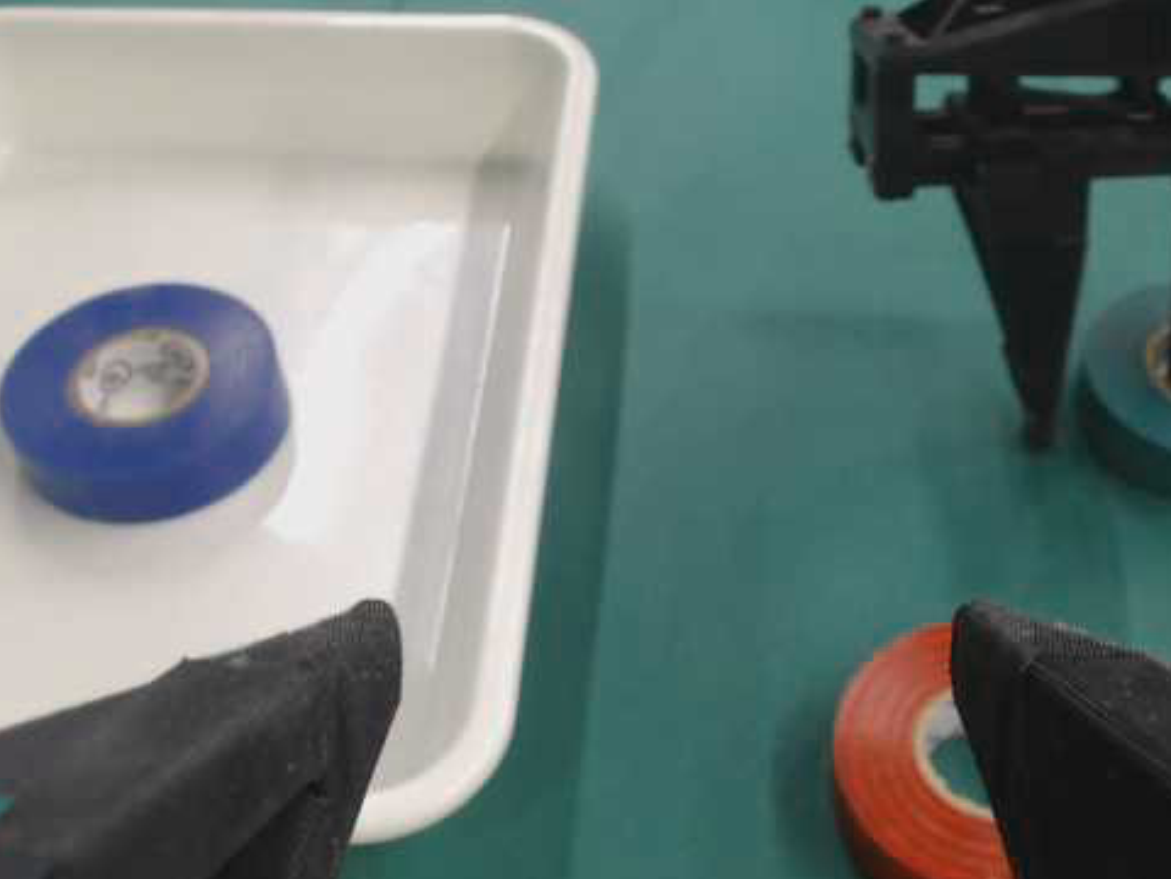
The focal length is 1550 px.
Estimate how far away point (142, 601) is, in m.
0.403
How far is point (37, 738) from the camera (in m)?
0.114
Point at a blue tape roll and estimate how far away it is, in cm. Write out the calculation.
Location: (145, 406)
Edge pixels: (15, 447), (277, 359)
Apparent span = sqrt((277 - 15)**2 + (447 - 359)**2) = 276 px
True span ~ 7.2 cm
Distance from the camera = focal length * true span / apparent span = 1550 * 7.2 / 276 = 40.4 cm
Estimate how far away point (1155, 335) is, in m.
0.438
